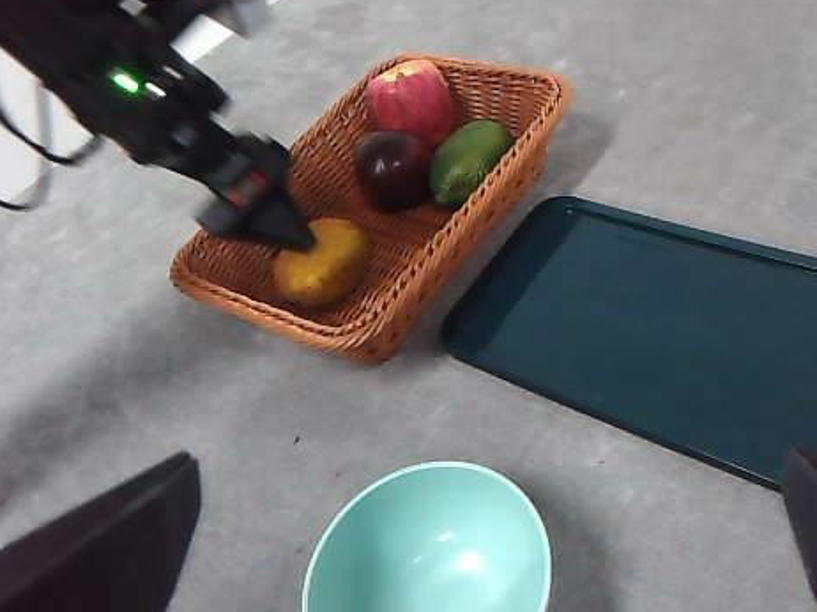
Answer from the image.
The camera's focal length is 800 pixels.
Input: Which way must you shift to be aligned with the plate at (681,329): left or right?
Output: Right
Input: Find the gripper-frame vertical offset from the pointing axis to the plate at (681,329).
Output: 0.137m down
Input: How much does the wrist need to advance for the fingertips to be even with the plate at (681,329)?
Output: 0.355m
